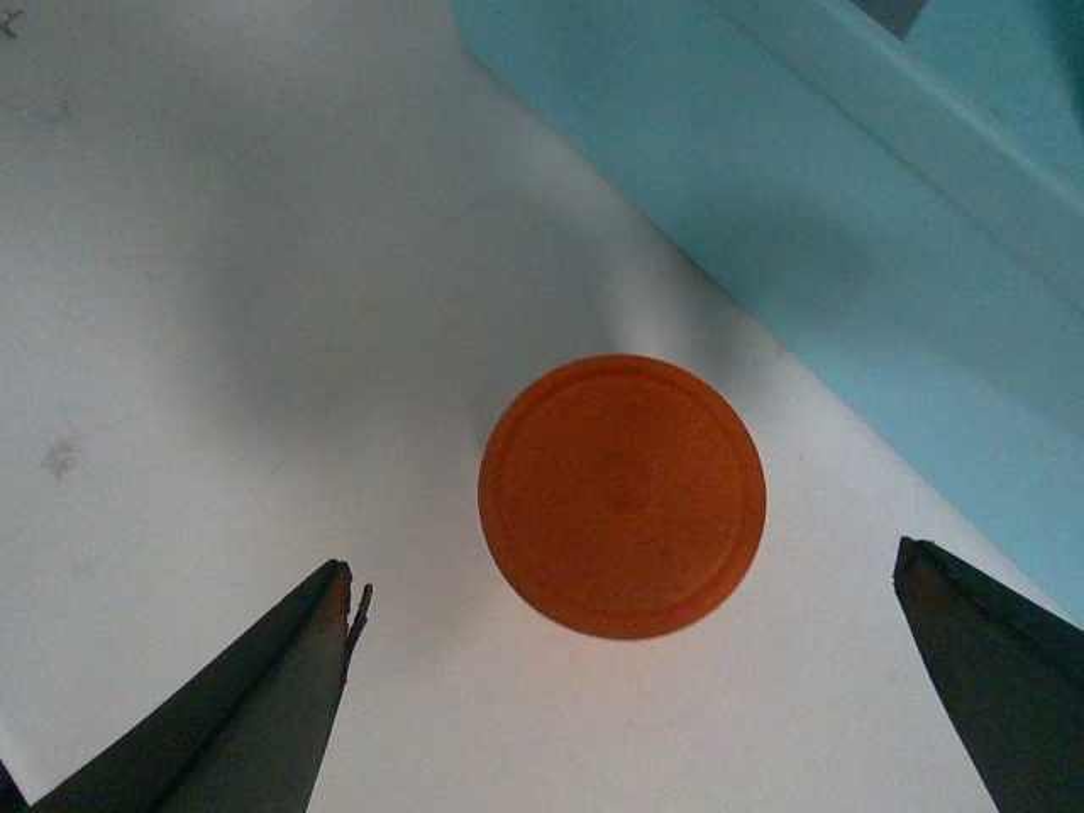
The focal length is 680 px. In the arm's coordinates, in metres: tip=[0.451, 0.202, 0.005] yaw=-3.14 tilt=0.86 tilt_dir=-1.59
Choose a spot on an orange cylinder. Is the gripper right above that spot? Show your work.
Orange cylinder: pixel (622, 495)
Spot straight below the gripper: (592, 569)
Offset right in the image ≈ 0.005 m
Offset up in the image ≈ 0.011 m
Image right, in the arm's axes = (cos(yaw), sin(yaw)) = (cos(-3.14), sin(-3.14)) = (-1.000, -0.002)
Image up, in the arm's axes = (-sin(yaw), cos(yaw)) = (0.002, -1.000)
Move = offset right * image right + offset up * image up = 0.005 * (-1.000, -0.002) + 0.011 * (0.002, -1.000) = (-0.005, -0.011) m
Target = tip + move = (0.451, 0.202) + (-0.005, -0.011) = (0.446, 0.191) m
Distance to move = sqrt((-0.005)^2 + (-0.011)^2) = 0.012 m
Lined up (within 0.02 m)? 0.012 < 0.02, so yes
